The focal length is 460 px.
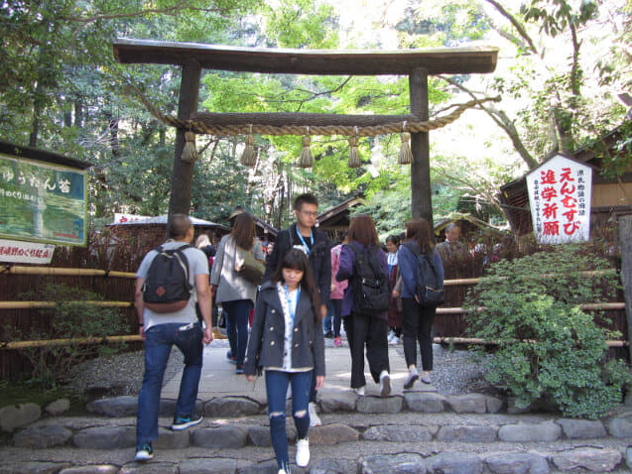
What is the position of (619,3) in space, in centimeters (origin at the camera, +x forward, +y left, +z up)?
(1016, -677, 521)

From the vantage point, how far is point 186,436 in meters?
3.94

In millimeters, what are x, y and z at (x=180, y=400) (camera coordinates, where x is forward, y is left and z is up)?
(3982, 1186, -1424)

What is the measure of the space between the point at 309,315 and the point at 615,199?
9.93 metres

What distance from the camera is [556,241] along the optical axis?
5.97 metres

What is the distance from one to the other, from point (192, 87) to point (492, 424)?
5764mm

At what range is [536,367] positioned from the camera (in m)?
4.44

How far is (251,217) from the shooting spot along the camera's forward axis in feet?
18.1

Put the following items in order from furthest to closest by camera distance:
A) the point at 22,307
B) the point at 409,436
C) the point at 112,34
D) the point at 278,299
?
the point at 112,34 → the point at 22,307 → the point at 409,436 → the point at 278,299

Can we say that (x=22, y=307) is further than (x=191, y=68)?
No

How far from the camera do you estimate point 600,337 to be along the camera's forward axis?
14.4 feet

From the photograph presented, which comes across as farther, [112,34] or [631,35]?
[631,35]

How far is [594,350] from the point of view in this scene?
4.35 metres

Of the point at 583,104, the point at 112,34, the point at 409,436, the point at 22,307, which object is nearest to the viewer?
the point at 409,436

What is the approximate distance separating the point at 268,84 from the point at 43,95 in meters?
5.81

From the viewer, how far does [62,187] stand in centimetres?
532

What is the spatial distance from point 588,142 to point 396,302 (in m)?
6.00

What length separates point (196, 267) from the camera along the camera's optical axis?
12.7 feet

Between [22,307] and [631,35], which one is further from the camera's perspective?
[631,35]

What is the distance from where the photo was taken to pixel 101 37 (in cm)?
637

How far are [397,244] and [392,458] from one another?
6.25 m

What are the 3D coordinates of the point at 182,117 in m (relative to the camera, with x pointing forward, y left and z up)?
(6.53, 1.92, 1.71)

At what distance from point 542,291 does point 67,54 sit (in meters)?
6.25
